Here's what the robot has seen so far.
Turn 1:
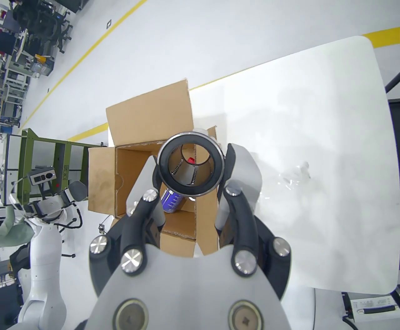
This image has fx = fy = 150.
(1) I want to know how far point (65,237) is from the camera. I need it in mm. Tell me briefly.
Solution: 2306 mm from the camera.
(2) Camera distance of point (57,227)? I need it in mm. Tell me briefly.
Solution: I'd estimate 454 mm.
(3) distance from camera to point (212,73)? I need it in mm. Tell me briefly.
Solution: 1267 mm or so.
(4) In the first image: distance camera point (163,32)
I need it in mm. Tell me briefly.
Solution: The depth is 1619 mm.
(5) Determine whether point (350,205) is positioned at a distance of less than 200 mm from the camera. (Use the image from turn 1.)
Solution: no
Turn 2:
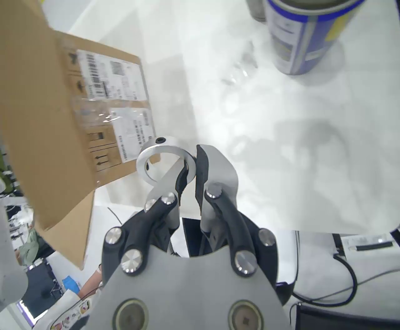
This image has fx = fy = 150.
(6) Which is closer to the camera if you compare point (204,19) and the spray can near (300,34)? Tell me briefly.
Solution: the spray can near (300,34)
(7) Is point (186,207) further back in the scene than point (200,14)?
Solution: yes
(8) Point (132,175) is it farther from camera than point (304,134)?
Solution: yes
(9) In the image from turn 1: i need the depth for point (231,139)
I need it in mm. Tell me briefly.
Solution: Point (231,139) sits about 455 mm away.
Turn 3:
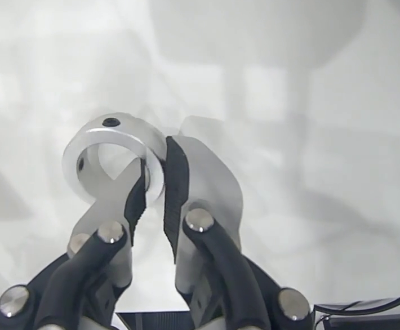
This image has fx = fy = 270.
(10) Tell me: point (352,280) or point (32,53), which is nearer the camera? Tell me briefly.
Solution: Point (32,53) sits closer.
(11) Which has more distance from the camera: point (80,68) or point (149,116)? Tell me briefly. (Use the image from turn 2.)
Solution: Point (149,116) is further away.
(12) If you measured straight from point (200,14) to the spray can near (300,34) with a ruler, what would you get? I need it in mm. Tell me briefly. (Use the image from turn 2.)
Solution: Best guess: 221 mm.
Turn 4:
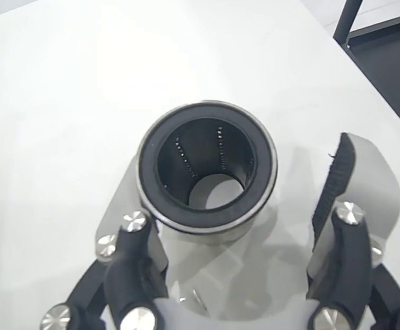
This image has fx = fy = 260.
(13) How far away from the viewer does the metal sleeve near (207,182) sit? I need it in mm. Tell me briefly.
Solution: Approximately 151 mm.
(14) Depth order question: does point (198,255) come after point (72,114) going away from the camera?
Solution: no
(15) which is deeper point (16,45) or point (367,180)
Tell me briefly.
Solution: Point (16,45), I'd say.
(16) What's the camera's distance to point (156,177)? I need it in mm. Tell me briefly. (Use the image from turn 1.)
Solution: It's about 106 mm away.
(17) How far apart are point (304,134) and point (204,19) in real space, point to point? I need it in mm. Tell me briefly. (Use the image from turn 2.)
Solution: Somewhere around 243 mm.
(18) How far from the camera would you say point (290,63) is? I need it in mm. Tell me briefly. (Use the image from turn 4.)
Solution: Roughly 180 mm.
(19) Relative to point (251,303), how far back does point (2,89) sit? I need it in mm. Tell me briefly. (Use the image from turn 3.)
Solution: That's about 53 mm.
